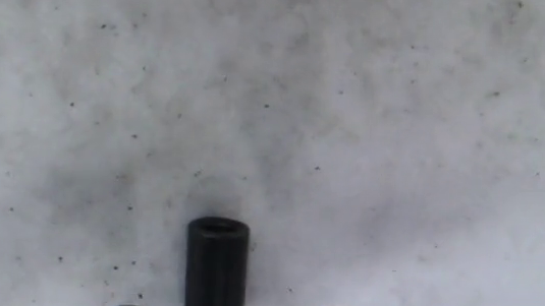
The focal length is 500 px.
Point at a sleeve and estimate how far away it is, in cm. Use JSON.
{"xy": [214, 282], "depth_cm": 14.2}
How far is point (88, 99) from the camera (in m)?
0.14
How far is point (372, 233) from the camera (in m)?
0.17
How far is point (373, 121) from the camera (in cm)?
15.7
